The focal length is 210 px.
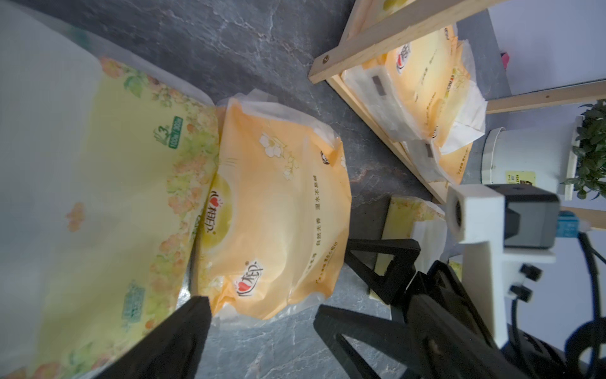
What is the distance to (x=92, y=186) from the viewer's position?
88mm

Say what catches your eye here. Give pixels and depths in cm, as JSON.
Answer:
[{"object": "pale yellow-green flowered tissue pack", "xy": [114, 196], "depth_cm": 9.3}]

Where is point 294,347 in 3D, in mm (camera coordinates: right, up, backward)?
(-11, -149, -210)

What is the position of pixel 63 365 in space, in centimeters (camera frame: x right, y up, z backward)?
(-10.2, -7.0, -8.9)

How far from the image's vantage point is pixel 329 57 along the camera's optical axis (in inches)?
6.82

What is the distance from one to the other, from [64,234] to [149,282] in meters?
0.038

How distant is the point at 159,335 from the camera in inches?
2.80

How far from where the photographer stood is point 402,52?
0.159 m

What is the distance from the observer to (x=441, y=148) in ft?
0.779

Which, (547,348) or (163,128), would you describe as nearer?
(163,128)

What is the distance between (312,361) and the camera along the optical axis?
8.93 inches

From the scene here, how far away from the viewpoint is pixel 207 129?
0.115 m

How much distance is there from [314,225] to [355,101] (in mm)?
118

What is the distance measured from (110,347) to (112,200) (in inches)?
2.53

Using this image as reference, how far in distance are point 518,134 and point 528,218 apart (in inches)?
21.63

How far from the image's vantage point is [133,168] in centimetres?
9.6

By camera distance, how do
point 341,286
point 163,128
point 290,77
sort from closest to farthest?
point 163,128
point 290,77
point 341,286

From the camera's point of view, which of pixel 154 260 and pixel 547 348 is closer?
pixel 154 260
